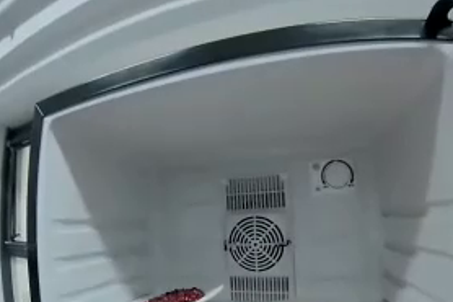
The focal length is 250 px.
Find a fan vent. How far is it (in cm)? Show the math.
Location: (256, 245)
Edge pixels: (236, 223), (276, 264)
Apparent size = sqrt((276 - 236)^2 + (264 - 223)^2) = 57 px
True size ≈ 8.4 cm
Depth = focal length * true size / apparent size = 250 * 8.4 / 57 = 36.8 cm
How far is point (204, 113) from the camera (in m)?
0.234
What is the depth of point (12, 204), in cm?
145.8
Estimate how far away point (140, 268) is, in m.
0.363
